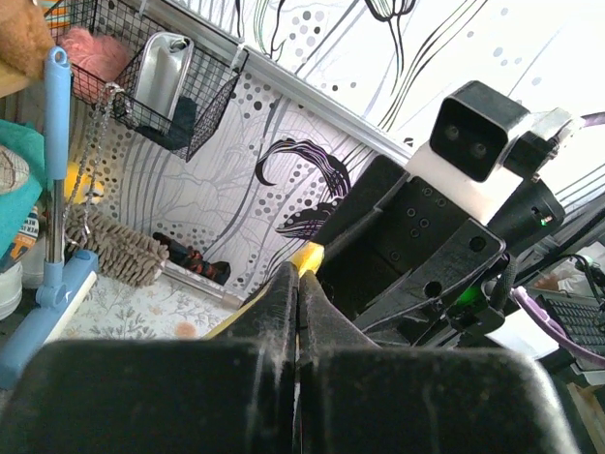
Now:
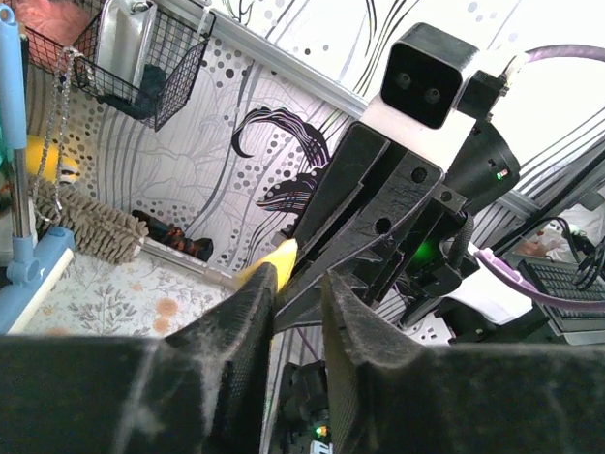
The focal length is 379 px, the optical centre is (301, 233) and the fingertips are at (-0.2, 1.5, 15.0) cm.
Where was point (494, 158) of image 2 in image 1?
[537, 205]
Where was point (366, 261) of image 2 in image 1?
[411, 320]
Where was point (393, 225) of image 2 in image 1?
[444, 290]
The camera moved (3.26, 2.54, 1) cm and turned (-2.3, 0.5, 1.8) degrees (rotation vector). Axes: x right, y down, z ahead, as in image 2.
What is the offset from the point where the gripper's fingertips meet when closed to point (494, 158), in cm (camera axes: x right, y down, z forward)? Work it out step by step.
Match in image 1: (537, 205)
Lens distortion: small
Without the rotation = (537, 205) rotated by (2.3, -0.5, -1.8) degrees = (532, 182)
Disparity in x = 532 - 494 = 38 px
Pixels from centre = 532 - 301 = 231 px
Depth = (focal length * move right - pixels from centre * move ahead) / disparity = (379 * 3.26 - 231 * 1) / 38 = (1235.54 - 231) / 38 = 1004.54 / 38 = 26.4 cm
Right of the camera ~ 13.6 cm
Down from the camera ~ -5.4 cm
From the fingertips = (right, down, depth) - fingertips = (13.6, -5.4, 26.4) - (-0.2, 1.5, 15.0) = (13.8, -6.9, 11.4) cm
Between the fingers? no
